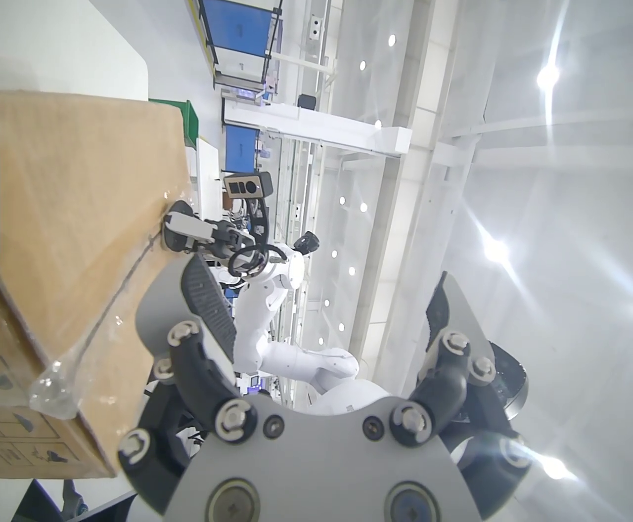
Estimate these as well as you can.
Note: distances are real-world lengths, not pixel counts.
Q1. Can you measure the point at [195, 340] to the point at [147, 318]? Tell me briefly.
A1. The distance is about 1.9 cm.

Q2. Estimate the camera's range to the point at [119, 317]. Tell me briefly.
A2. Somewhere near 16.9 cm.

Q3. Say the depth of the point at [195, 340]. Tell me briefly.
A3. Roughly 7.7 cm from the viewpoint.

